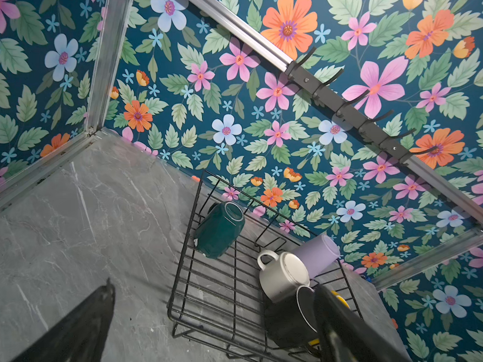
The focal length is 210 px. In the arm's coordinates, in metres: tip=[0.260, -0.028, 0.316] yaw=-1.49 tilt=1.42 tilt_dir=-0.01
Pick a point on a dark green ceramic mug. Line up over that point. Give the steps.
Dark green ceramic mug: pixel (218, 232)
Going straight down, the gripper lands: below the image
Offset right in the image ~ 0.130 m
Offset up in the image ~ 0.236 m
Image right, in the arm's axes = (cos(yaw), sin(yaw)) = (cos(-1.49), sin(-1.49)) = (0.081, -0.997)
Image up, in the arm's axes = (-sin(yaw), cos(yaw)) = (0.997, 0.081)
Move = offset right * image right + offset up * image up = 0.130 * (0.081, -0.997) + 0.236 * (0.997, 0.081) = (0.246, -0.110) m
Target = tip + move = (0.260, -0.028) + (0.246, -0.110) = (0.506, -0.138) m
Length of the move = sqrt(0.246**2 + (-0.110)**2) = 0.269 m
Lined up before the move (within 0.02 m)? 0.269 >= 0.02, so no
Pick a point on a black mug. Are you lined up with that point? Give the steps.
Black mug: pixel (289, 316)
Going straight down, the gripper lands: below the image
Offset right in the image ~ 0.284 m
Offset up in the image ~ 0.116 m
Image right, in the arm's axes = (cos(yaw), sin(yaw)) = (cos(-1.49), sin(-1.49)) = (0.081, -0.997)
Image up, in the arm's axes = (-sin(yaw), cos(yaw)) = (0.997, 0.081)
Move = offset right * image right + offset up * image up = 0.284 * (0.081, -0.997) + 0.116 * (0.997, 0.081) = (0.139, -0.274) m
Target = tip + move = (0.260, -0.028) + (0.139, -0.274) = (0.399, -0.302) m
Length of the move = sqrt(0.139**2 + (-0.274)**2) = 0.307 m
Lined up (within 0.02 m)? 0.307 >= 0.02, so no
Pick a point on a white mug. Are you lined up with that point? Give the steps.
White mug: pixel (283, 274)
Going straight down, the gripper lands: below the image
Offset right in the image ~ 0.292 m
Offset up in the image ~ 0.193 m
Image right, in the arm's axes = (cos(yaw), sin(yaw)) = (cos(-1.49), sin(-1.49)) = (0.081, -0.997)
Image up, in the arm's axes = (-sin(yaw), cos(yaw)) = (0.997, 0.081)
Move = offset right * image right + offset up * image up = 0.292 * (0.081, -0.997) + 0.193 * (0.997, 0.081) = (0.216, -0.275) m
Target = tip + move = (0.260, -0.028) + (0.216, -0.275) = (0.476, -0.303) m
Length of the move = sqrt(0.216**2 + (-0.275)**2) = 0.350 m
Lined up (within 0.02 m)? 0.350 >= 0.02, so no
